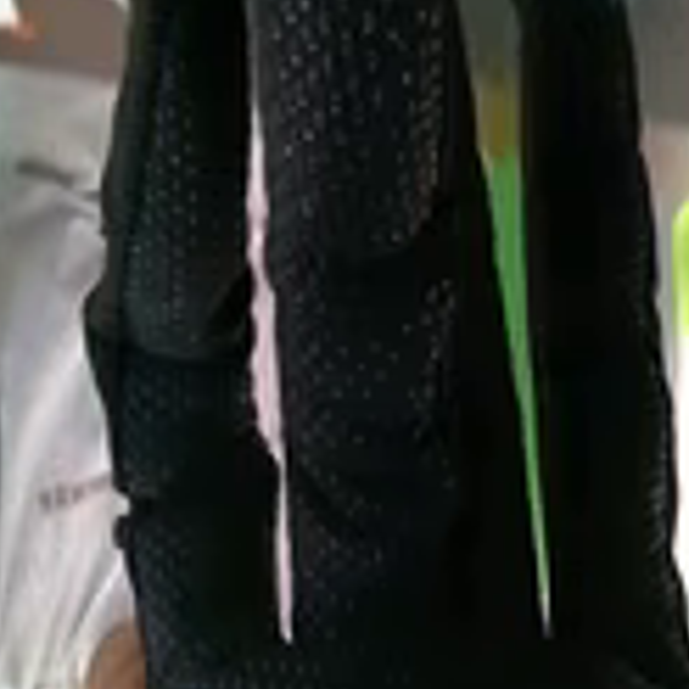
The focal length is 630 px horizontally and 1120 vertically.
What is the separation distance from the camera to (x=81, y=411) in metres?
0.637

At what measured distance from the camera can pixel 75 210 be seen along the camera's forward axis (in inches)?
24.72

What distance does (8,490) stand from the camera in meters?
0.632

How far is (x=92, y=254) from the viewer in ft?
2.055

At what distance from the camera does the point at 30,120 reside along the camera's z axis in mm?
629

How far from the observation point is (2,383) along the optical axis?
0.626m

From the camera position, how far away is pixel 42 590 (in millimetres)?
649

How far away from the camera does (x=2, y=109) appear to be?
633mm

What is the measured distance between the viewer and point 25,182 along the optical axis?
0.631 m
